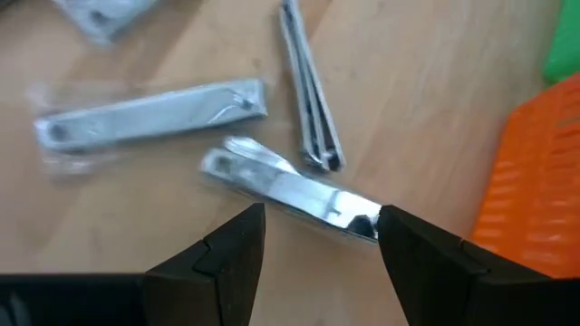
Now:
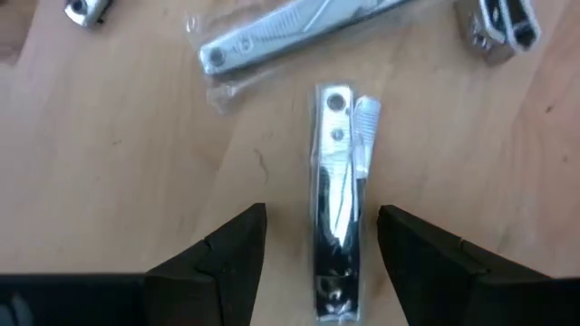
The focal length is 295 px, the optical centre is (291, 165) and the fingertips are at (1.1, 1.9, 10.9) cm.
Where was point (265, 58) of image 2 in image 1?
[115, 143]
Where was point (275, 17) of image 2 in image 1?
[129, 110]
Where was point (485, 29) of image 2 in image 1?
[307, 151]
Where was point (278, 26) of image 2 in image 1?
[132, 119]
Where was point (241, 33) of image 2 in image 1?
[91, 116]
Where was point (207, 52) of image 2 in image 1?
[49, 126]
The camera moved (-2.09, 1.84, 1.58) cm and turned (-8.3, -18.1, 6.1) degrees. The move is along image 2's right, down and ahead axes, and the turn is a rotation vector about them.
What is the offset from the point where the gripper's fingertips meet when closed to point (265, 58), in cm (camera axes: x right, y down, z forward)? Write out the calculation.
In image 1: (115, 143)
Lens distortion: small
Without the rotation = (115, 143) rotated by (8.3, 18.1, -6.1) degrees = (219, 117)
Parallax in y = 117 - 58 = 59 px
Pixels from centre = 117 - 165 = -48 px
Depth = (focal length × move down - pixels from centre × move ahead) / parallax = (295 × 1.84 - (-48) × 1.58) / 59 = (542.8 - (-75.84)) / 59 = 618.64 / 59 = 10.5 cm
Right of the camera = (x - centre x) × depth / focal length = (265 - 291) × 10.5 / 295 = -0.9 cm
Down from the camera = (y - centre y) × depth / focal length = (58 - 165) × 10.5 / 295 = -3.8 cm
Offset = (right, down, depth) - fingertips = (-0.9, -3.8, 10.5) - (1.1, 1.9, 10.9) = (-2.0, -5.7, -0.4) cm
Would the fingertips close on that exact spot? no
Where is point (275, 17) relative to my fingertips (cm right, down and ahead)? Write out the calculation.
In image 1: (129, 110)
Lens distortion: small
Without the rotation = (129, 110) rotated by (8.3, 18.1, -6.1) degrees = (226, 85)
Parallax in y = 85 - 17 = 68 px
Pixels from centre = 85 - 165 = -80 px
Depth = (focal length × move down - pixels from centre × move ahead) / parallax = (295 × 1.84 - (-80) × 1.58) / 68 = (542.8 - (-126.4)) / 68 = 669.2 / 68 = 9.8 cm
Right of the camera = (x - centre x) × depth / focal length = (275 - 291) × 9.8 / 295 = -0.5 cm
Down from the camera = (y - centre y) × depth / focal length = (17 - 165) × 9.8 / 295 = -4.9 cm
Offset = (right, down, depth) - fingertips = (-0.5, -4.9, 9.8) - (1.1, 1.9, 10.9) = (-1.6, -6.8, -1.1) cm
Would the fingertips close on that exact spot? no
